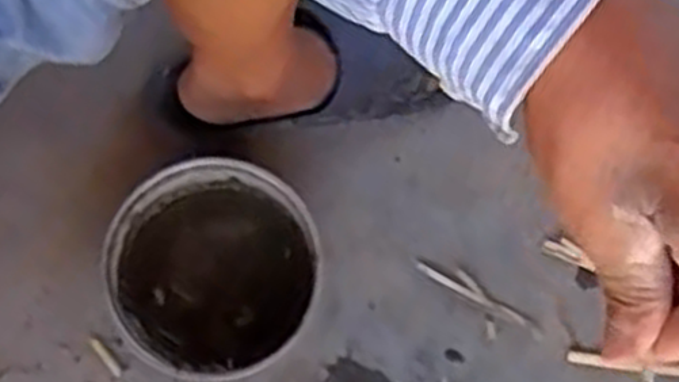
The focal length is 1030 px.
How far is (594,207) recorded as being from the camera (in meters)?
0.32

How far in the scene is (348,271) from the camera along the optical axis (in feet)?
2.77

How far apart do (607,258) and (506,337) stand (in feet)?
1.68

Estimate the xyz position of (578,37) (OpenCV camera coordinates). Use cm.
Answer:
(7.0, -4.5, 30.6)

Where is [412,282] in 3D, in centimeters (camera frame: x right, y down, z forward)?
(5.9, 7.4, 84.2)

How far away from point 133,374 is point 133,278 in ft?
0.25

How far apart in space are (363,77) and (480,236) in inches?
6.27

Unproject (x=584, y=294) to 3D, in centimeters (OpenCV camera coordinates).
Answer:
(19.4, 8.2, 83.3)

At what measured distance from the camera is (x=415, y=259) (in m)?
0.84

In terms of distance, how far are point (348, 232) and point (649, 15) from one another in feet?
1.81

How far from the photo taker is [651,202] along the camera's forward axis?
0.31 meters

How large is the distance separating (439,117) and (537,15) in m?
0.56

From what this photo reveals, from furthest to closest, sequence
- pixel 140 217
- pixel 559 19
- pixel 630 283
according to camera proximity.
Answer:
pixel 140 217
pixel 630 283
pixel 559 19

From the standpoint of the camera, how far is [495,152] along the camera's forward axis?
859 millimetres

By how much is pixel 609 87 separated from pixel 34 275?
2.081ft

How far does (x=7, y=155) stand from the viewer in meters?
0.85

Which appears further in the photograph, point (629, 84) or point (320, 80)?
point (320, 80)

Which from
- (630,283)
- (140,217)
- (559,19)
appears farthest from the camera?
(140,217)

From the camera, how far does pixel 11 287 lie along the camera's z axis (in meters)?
0.83

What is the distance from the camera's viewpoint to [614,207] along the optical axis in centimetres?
31.9

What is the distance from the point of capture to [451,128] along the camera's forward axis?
0.86 m

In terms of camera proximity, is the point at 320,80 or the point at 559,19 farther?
the point at 320,80

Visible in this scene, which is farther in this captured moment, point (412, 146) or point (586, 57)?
point (412, 146)
